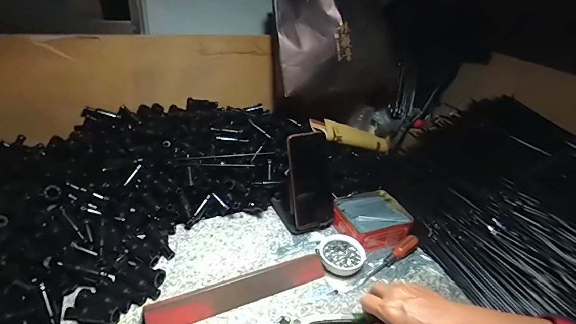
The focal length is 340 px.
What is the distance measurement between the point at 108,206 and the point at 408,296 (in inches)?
18.50

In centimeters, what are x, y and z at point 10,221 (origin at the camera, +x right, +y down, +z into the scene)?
(-41.2, 8.8, 49.9)

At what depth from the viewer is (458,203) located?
2.117ft

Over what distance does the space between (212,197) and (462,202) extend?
480mm

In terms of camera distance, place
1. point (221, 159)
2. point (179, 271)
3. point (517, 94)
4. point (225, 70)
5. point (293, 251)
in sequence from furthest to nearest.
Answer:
point (517, 94) > point (225, 70) > point (221, 159) > point (293, 251) > point (179, 271)

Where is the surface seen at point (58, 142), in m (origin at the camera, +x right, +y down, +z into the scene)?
(-0.446, -0.038, 0.653)

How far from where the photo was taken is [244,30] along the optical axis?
2.785 ft

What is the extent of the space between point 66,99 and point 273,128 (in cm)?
42.7

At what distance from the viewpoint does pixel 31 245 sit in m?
0.479

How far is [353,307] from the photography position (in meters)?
0.498

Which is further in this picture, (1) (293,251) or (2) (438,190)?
(2) (438,190)

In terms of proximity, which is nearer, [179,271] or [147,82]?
[179,271]

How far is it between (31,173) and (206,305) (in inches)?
15.44

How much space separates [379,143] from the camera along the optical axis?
88.9 cm

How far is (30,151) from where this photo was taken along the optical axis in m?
0.632

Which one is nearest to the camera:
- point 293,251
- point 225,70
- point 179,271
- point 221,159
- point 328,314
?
point 328,314

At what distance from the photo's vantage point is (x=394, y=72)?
955 mm

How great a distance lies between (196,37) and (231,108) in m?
0.172

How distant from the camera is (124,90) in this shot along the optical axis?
696 mm

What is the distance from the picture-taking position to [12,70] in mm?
609

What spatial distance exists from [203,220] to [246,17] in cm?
50.9

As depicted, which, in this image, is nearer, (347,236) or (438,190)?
(347,236)

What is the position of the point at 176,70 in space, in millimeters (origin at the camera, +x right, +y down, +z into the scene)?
(-237, -196, 715)
